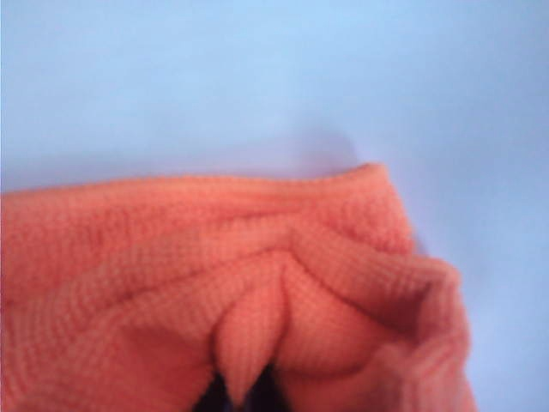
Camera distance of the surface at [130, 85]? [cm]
about 9 centimetres
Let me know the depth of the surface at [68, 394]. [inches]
about 3 inches
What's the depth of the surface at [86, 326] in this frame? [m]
about 0.08 metres
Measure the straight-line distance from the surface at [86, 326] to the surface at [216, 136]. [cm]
about 5 centimetres
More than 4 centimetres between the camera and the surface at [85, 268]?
yep
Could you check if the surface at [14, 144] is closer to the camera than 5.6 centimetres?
nope
